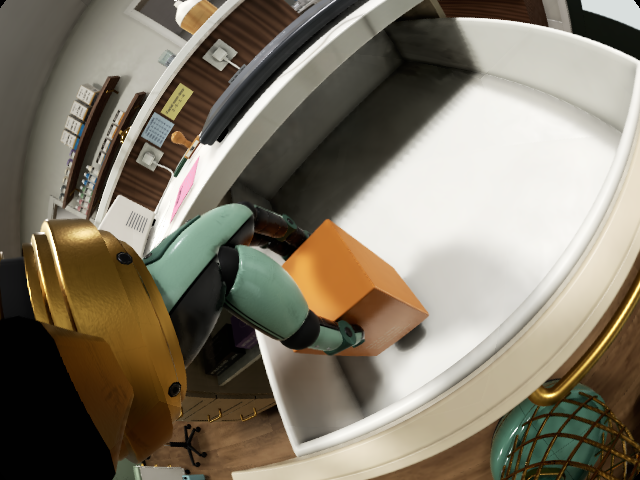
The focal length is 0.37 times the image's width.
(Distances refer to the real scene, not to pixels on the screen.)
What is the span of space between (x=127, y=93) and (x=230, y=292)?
2.380 m

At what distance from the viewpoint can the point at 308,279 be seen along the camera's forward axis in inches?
5.60

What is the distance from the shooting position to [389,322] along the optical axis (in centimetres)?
14.9

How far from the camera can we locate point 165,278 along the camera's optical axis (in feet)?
0.172

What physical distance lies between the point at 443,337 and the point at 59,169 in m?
3.027

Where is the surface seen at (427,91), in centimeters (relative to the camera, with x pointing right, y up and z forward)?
(17.9, 24.8, 31.5)

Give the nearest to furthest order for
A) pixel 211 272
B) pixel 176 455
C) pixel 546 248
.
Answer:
pixel 211 272, pixel 546 248, pixel 176 455

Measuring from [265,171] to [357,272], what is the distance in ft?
1.281

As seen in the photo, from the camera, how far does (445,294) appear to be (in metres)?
0.200

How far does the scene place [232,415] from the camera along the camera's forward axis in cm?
96.9

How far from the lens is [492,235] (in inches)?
7.38

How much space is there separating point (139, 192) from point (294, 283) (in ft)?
3.154

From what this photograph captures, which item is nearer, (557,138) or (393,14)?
(557,138)

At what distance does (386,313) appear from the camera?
5.40 inches

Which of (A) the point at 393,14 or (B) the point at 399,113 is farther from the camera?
(B) the point at 399,113

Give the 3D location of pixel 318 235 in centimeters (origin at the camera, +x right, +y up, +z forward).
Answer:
(-0.1, 0.3, 15.2)

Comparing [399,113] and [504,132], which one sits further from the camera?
[399,113]

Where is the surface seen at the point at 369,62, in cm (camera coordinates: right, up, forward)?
(9.8, 35.3, 37.5)

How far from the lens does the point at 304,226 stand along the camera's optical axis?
384 mm

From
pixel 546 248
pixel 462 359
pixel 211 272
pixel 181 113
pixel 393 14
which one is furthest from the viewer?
pixel 181 113

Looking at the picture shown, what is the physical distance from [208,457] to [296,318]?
2419mm

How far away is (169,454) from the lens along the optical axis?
5.680 ft

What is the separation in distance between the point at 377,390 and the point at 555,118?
374 millimetres
